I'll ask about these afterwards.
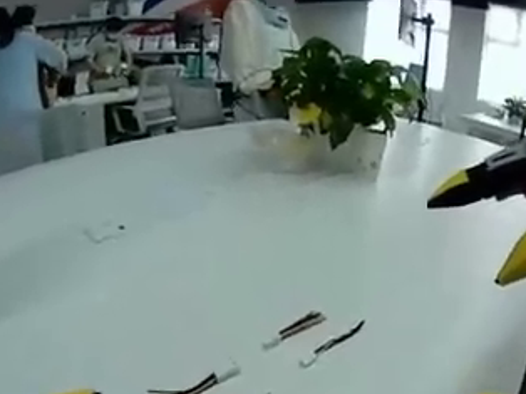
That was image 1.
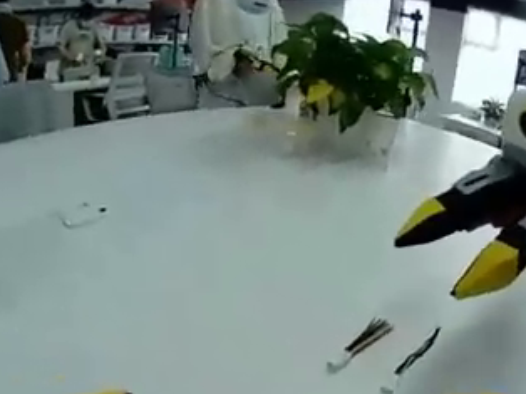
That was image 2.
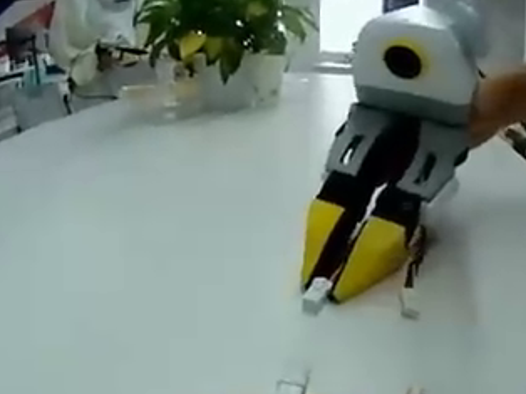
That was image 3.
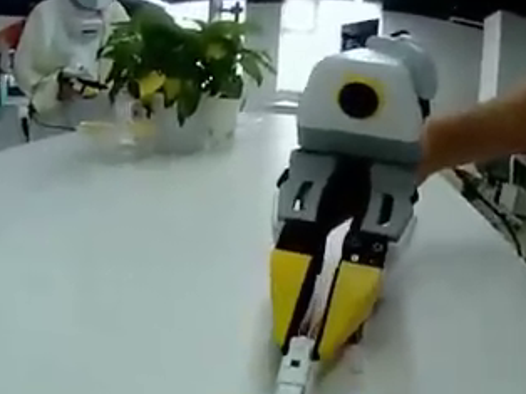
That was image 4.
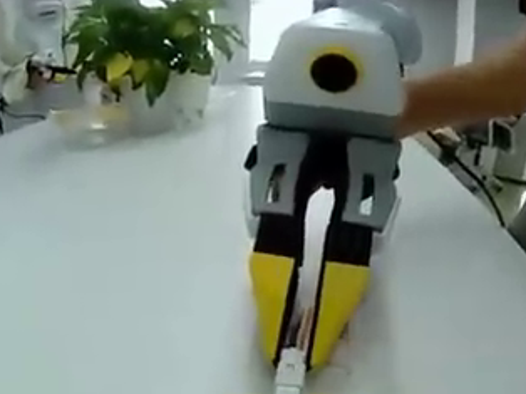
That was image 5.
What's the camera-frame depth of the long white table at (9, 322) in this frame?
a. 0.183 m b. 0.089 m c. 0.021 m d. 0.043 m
a

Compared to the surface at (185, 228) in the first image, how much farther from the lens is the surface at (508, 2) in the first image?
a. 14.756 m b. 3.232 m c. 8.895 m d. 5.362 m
b

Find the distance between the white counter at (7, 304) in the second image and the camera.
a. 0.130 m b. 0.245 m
b

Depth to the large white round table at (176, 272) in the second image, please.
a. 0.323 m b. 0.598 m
a

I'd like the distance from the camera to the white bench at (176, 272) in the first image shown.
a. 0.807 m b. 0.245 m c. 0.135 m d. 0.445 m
d

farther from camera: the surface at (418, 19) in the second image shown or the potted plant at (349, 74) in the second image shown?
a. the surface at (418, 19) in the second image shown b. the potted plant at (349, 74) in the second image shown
a

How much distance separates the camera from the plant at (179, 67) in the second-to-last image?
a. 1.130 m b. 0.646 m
b

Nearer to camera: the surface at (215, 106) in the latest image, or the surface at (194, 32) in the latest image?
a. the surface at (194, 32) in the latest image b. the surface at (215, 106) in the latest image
a

